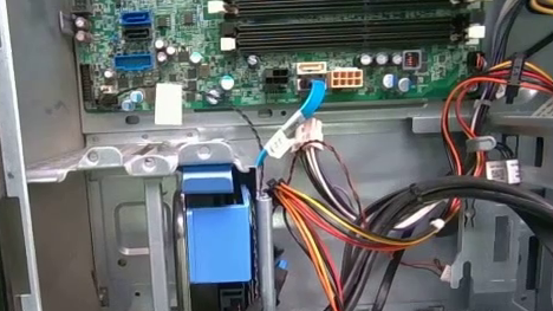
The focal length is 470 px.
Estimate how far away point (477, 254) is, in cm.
26.2
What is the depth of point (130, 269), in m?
0.324
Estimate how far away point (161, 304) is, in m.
0.167
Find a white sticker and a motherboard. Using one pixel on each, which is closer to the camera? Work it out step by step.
White sticker: pixel (168, 107), depth ≈ 23.6 cm
Motherboard: pixel (226, 4), depth ≈ 26.9 cm
Comparison: 23.6 < 26.9
Closer: white sticker
